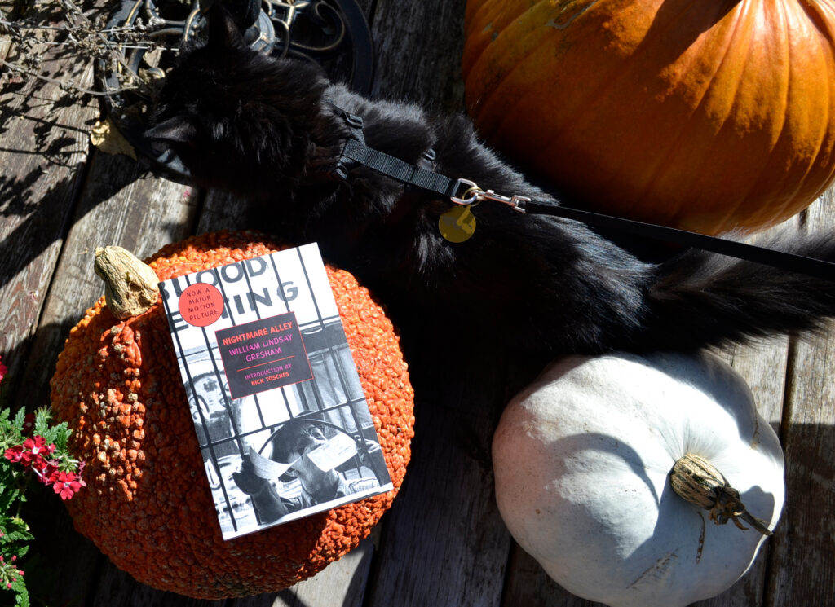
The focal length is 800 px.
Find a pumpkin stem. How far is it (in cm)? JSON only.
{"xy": [711, 493], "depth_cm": 62.6}
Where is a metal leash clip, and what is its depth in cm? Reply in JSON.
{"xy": [486, 195], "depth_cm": 64.5}
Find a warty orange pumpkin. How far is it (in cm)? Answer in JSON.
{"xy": [166, 452], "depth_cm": 59.4}
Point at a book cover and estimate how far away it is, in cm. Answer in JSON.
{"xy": [272, 391], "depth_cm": 61.4}
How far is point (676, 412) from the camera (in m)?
0.66
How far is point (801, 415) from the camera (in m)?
0.81
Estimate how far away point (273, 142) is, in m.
0.66
